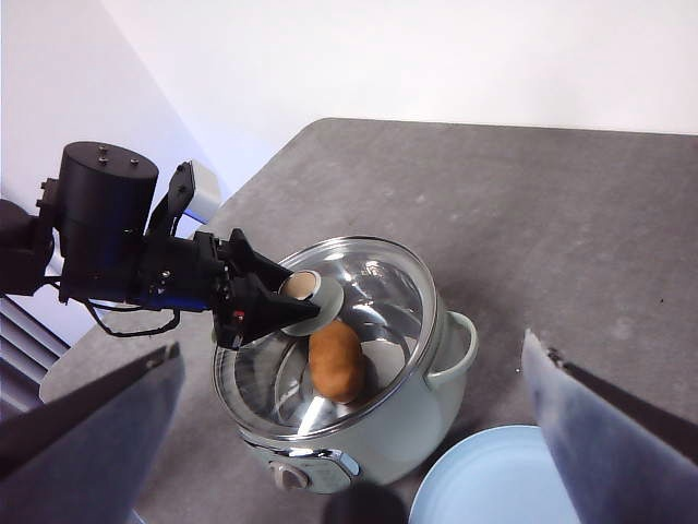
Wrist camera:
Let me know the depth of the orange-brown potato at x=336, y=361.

49.2 cm

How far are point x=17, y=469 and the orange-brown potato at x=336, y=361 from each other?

42.7 cm

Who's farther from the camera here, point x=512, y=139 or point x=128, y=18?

point x=128, y=18

